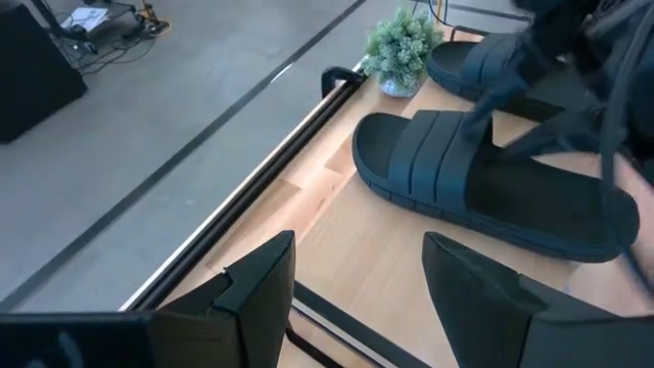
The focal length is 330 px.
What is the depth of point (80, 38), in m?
2.532
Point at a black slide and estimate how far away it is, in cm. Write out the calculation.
Pixel: (434, 167)
Endpoints: (479, 231), (508, 146)
Apparent size = sqrt((508 - 479)**2 + (231 - 146)**2) = 90 px
Physical size ~ 7.4 cm
Distance from the camera = focal length * physical size / apparent size = 330 * 7.4 / 90 = 27.1 cm
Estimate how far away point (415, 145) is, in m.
0.285
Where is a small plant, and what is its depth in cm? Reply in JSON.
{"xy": [403, 40], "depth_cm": 53.6}
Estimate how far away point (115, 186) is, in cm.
173.9
